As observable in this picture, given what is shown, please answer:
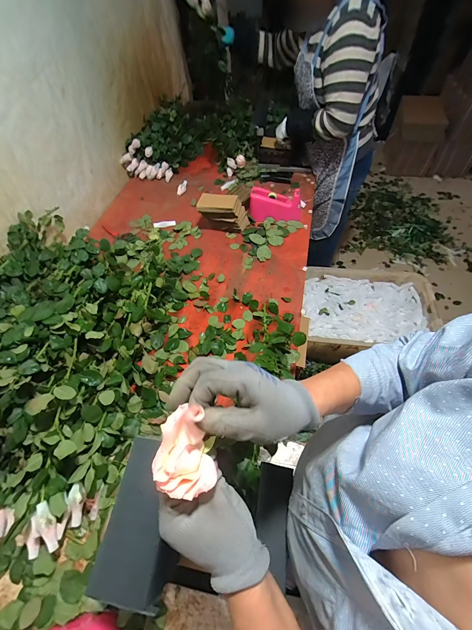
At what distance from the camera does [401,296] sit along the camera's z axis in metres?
1.506

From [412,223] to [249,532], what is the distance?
2849 millimetres

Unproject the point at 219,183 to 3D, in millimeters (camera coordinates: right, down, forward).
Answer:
(-78, -632, 1282)

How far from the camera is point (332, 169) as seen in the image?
1.219 m

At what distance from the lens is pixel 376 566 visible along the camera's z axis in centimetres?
20.9

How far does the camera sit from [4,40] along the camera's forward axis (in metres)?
0.757

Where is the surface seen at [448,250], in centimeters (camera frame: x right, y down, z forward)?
(168.9, -51.5, 212.1)

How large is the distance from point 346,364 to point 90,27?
58.51 inches

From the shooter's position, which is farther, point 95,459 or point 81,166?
point 81,166

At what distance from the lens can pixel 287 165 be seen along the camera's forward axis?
130.7cm

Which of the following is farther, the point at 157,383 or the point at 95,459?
the point at 157,383

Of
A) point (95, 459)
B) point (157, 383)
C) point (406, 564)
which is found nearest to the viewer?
point (406, 564)

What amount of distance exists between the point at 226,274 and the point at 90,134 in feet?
2.740

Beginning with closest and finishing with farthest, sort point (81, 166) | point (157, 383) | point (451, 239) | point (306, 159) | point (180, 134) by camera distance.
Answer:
point (157, 383)
point (81, 166)
point (306, 159)
point (180, 134)
point (451, 239)

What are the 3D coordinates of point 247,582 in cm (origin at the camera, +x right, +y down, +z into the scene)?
(1.0, 23.9, 23.8)

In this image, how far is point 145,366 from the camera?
2.335ft

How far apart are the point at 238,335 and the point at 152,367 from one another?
255 millimetres

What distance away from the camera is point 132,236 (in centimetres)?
109.7

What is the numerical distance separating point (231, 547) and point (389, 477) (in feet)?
0.506

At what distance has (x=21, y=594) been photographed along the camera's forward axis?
509 mm

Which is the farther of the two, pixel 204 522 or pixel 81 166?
pixel 81 166

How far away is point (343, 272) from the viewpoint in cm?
153.8

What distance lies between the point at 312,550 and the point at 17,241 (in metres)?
1.031
